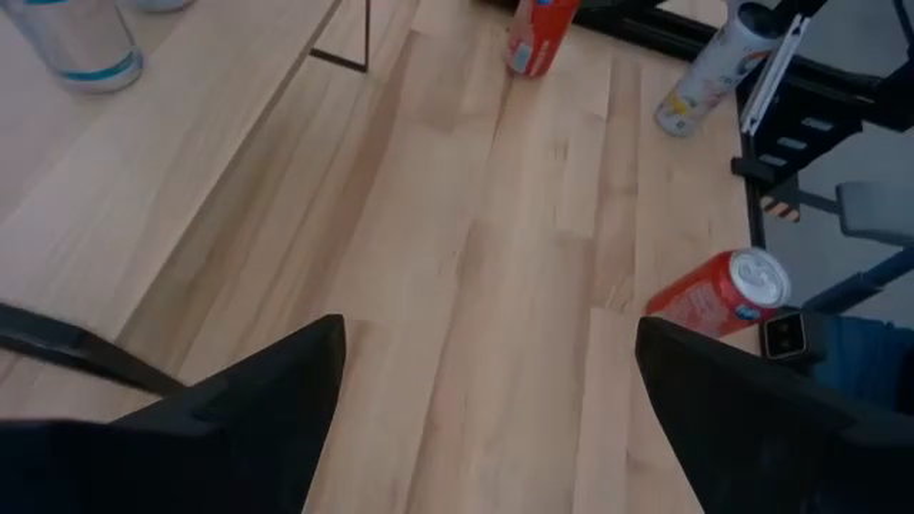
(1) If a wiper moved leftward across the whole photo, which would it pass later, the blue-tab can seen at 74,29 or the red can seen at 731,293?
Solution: the blue-tab can
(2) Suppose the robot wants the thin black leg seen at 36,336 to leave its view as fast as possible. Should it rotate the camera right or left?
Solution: right
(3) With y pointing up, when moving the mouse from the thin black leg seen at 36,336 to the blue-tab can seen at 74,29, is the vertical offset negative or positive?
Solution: positive
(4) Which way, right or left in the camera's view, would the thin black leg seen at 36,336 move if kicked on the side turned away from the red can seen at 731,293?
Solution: right
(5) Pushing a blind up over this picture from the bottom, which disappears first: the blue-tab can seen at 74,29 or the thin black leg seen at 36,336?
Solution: the thin black leg
